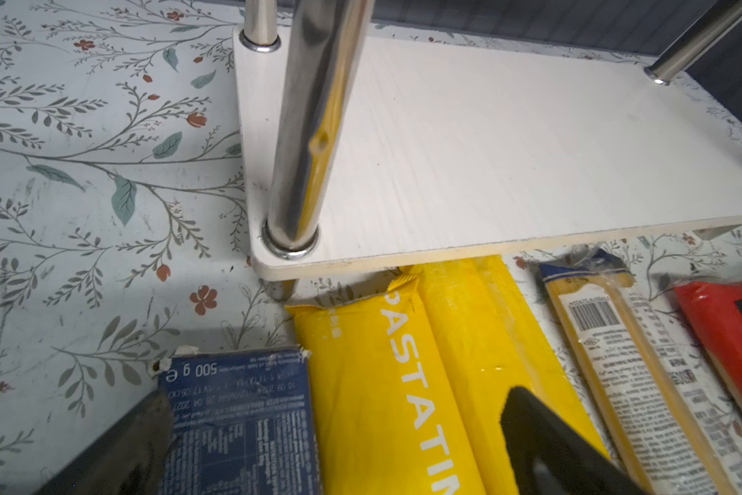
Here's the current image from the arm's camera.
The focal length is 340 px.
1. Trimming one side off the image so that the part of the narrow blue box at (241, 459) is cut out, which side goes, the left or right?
left
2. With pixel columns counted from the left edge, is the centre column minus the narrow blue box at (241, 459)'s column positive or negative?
positive
